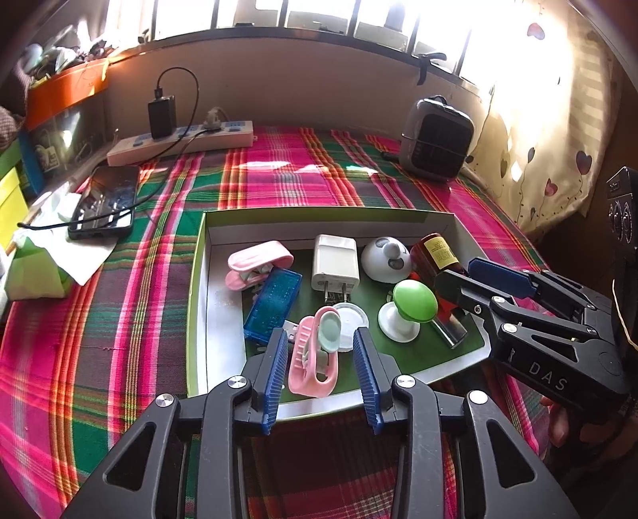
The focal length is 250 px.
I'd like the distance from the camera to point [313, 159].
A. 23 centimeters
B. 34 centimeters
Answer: B
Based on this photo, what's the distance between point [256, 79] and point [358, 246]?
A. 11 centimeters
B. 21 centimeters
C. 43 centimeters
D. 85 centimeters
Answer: C
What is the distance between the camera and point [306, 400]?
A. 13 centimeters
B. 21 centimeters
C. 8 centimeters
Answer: A
